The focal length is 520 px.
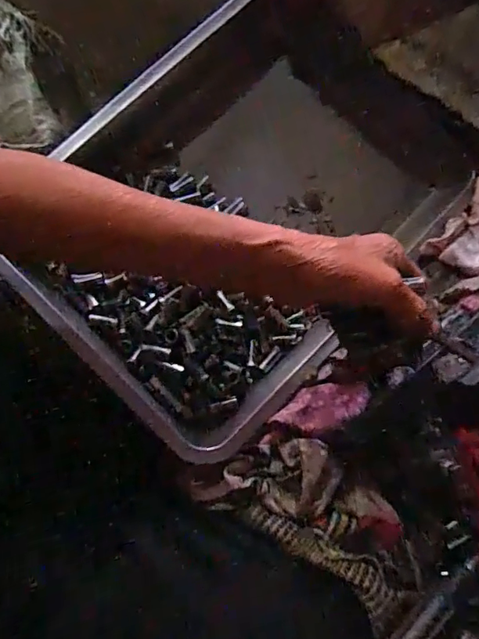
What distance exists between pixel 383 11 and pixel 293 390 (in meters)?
0.34

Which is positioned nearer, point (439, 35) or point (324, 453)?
point (324, 453)

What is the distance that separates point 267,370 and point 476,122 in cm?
28.2

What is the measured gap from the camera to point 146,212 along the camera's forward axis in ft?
0.99

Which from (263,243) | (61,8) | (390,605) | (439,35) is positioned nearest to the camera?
(263,243)

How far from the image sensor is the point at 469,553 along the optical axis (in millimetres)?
393

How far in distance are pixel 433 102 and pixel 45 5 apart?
1.251ft

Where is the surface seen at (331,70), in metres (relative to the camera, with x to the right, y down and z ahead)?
(0.085, -0.231, 0.478)

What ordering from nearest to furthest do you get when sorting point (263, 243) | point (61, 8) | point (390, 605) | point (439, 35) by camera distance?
point (263, 243) → point (390, 605) → point (439, 35) → point (61, 8)

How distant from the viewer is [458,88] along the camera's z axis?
455 millimetres

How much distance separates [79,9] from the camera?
50.3cm

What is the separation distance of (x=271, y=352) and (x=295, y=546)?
0.514 feet

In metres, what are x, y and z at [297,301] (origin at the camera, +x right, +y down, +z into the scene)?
(0.052, -0.016, 0.467)

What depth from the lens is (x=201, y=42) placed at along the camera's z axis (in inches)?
18.07

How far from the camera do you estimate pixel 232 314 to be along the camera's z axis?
44.7 cm

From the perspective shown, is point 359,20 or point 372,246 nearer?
point 372,246

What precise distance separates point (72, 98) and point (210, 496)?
1.436 feet

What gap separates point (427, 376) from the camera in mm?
403

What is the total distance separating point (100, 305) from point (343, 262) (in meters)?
0.22

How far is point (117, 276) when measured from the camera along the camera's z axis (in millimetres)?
442

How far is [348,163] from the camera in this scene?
0.50 metres

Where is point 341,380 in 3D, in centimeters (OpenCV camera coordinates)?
(8.3, 5.0, 42.5)
